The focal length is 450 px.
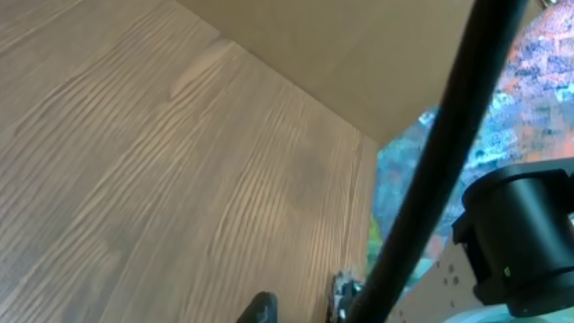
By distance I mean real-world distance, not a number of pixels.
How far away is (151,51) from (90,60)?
0.378ft

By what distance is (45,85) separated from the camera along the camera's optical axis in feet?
2.07

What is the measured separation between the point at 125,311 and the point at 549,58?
84.4 centimetres

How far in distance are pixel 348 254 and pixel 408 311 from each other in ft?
1.19

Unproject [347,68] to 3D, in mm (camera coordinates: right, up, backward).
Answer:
(126, 193, -929)

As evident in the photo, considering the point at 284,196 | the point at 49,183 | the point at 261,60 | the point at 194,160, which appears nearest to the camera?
the point at 49,183

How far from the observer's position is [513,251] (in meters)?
0.28

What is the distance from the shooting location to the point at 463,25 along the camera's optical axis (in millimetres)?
825

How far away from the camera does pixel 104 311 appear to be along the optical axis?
50.4 cm

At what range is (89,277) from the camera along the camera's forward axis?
515 millimetres

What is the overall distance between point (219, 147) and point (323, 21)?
0.34m

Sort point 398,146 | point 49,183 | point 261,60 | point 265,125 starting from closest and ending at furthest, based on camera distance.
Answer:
point 49,183 → point 265,125 → point 261,60 → point 398,146

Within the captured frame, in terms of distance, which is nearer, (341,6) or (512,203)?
(512,203)

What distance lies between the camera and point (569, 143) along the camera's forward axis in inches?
36.67

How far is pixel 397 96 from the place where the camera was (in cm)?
94.6

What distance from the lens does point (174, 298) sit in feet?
1.82

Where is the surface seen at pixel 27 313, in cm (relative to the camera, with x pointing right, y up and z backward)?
(-25.9, -15.2, -46.3)

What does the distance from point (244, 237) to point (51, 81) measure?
348mm

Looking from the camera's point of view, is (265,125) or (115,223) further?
(265,125)

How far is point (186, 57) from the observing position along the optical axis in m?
0.83

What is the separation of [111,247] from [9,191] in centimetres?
12.7

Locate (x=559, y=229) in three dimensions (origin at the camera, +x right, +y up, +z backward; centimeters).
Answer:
(17.7, -4.4, -28.3)

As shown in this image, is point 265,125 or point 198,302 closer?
point 198,302
